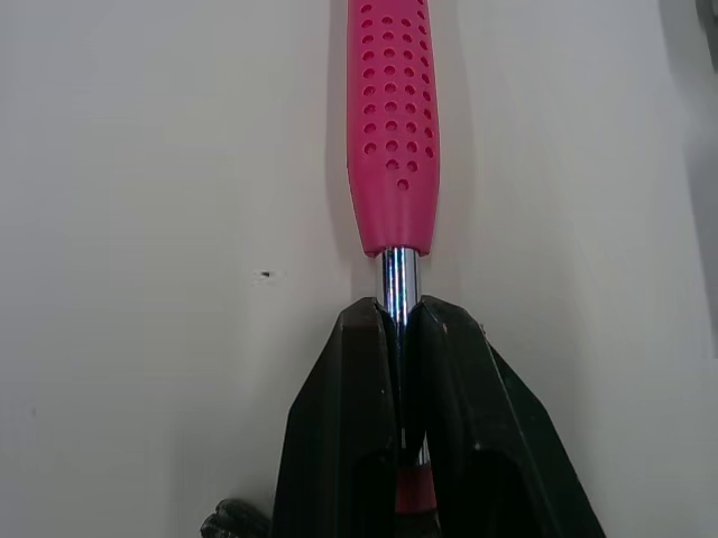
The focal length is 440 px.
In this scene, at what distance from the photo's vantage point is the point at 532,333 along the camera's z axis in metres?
0.11

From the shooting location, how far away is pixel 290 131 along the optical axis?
115mm

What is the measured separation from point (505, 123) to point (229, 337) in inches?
3.64

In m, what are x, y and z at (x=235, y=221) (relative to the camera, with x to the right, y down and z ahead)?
(-0.031, -0.012, 0.109)

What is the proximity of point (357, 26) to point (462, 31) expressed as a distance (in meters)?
0.04

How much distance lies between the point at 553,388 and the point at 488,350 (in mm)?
46

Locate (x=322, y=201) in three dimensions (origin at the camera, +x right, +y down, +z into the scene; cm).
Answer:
(-1.0, -1.8, 11.2)

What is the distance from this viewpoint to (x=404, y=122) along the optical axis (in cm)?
9.9

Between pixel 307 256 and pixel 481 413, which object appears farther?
pixel 307 256

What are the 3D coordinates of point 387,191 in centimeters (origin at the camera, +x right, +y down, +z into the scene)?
(0.6, -1.7, 9.5)

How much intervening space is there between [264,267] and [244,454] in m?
0.04

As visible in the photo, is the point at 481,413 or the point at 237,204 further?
the point at 237,204

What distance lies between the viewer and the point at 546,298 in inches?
4.38

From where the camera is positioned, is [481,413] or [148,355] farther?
[148,355]

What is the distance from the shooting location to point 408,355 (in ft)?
0.29

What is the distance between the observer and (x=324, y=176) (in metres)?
0.11

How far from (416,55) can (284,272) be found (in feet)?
0.20

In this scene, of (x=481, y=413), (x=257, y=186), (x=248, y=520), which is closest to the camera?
(x=481, y=413)

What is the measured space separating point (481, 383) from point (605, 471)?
0.204 ft

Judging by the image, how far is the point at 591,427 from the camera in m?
0.10

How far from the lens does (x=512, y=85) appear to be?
125 mm

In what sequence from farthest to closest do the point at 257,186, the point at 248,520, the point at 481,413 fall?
1. the point at 257,186
2. the point at 248,520
3. the point at 481,413

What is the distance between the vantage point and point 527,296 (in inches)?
4.37
